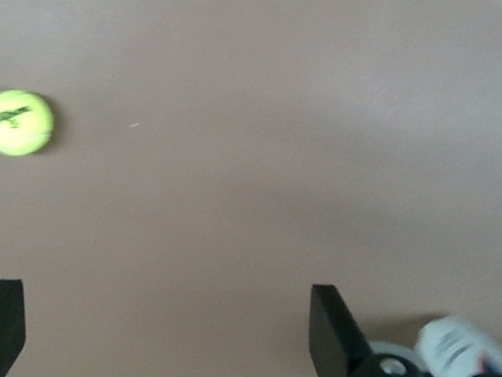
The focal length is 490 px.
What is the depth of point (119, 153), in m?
0.556
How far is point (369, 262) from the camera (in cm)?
58.7
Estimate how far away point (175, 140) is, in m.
0.557
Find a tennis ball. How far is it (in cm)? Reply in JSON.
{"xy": [16, 122], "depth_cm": 48.6}
